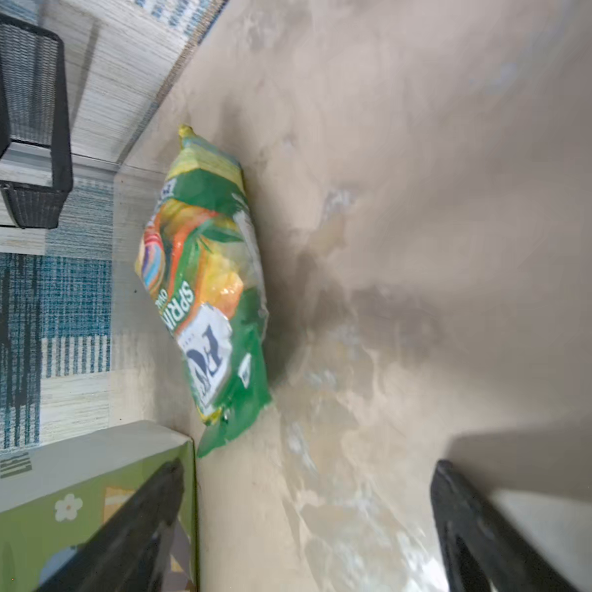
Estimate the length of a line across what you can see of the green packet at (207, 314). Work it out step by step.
Actual size ≈ 14.1 cm
Edges: (175, 158), (233, 438)
Size in the image = √((233 - 175)² + (438 - 158)²) = 286 px
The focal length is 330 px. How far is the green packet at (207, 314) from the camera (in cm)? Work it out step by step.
Depth = focal length × actual size / size in the image = 330 × 14.1 / 286 = 16.3 cm
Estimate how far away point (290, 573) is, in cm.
15.6
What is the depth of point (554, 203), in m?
0.08
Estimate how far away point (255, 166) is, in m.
0.19
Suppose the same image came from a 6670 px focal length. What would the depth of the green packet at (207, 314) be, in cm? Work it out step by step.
Depth = focal length × actual size / size in the image = 6670 × 14.1 / 286 = 328.8 cm
